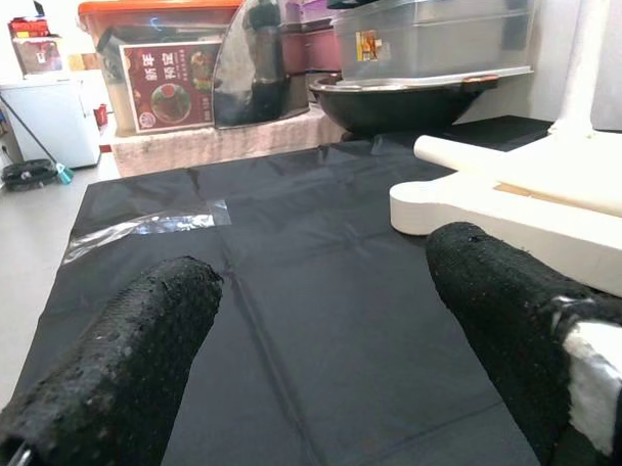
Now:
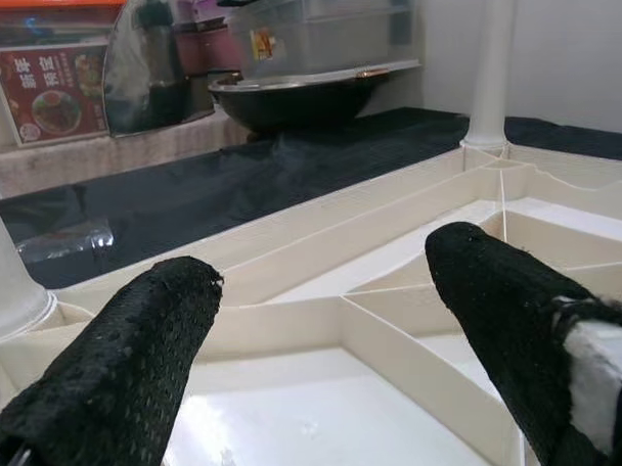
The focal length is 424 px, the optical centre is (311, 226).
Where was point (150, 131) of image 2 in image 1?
[250, 125]
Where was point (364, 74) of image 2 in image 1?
[471, 79]
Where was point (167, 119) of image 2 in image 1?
[266, 114]
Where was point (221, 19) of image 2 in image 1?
[327, 21]
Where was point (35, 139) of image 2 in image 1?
[150, 126]
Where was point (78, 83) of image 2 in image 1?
[191, 77]
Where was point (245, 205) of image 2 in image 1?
[347, 200]
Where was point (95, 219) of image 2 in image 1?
[208, 200]
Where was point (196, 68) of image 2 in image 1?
[297, 68]
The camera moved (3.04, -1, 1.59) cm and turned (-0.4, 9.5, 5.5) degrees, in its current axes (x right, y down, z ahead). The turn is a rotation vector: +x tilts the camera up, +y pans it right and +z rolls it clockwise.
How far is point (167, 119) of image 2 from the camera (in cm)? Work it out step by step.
Same point in image 1: (266, 114)
Lens distortion: small
Corrected for the turn = (266, 114) rotated by (0.4, -9.5, -5.5) degrees = (182, 115)
Shift in x = 182 − 167 = 15 px
Pixels from centre = 182 − 311 = -129 px
Depth = (focal length × move right − pixels from centre × move ahead) ÷ shift = (424 × 3.04 − (-129) × 1.59) ÷ 15 = (1288.96 − (-205.11)) ÷ 15 = 1494.07 ÷ 15 = 99.6 cm
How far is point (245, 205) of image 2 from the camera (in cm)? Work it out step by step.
Same point in image 1: (347, 200)
Lens distortion: small
Corrected for the turn = (347, 200) rotated by (0.4, -9.5, -5.5) degrees = (274, 197)
Shift in x = 274 − 245 = 29 px
Pixels from centre = 274 − 311 = -37 px
Depth = (focal length × move right − pixels from centre × move ahead) ÷ shift = (424 × 3.04 − (-37) × 1.59) ÷ 29 = (1288.96 − (-58.83)) ÷ 29 = 1347.79 ÷ 29 = 46.5 cm
